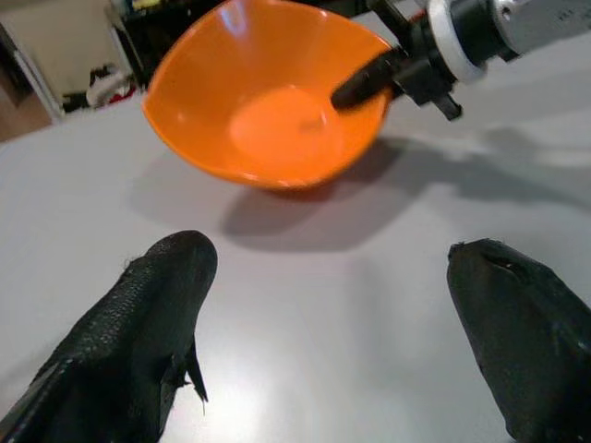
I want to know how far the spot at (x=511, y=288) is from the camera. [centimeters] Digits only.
7.3
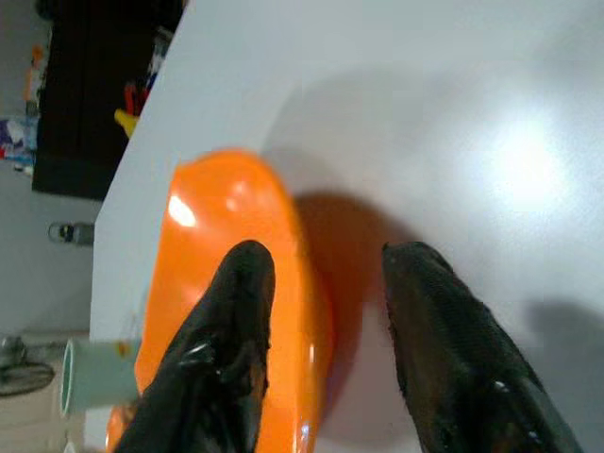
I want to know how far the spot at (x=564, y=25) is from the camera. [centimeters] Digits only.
12.0
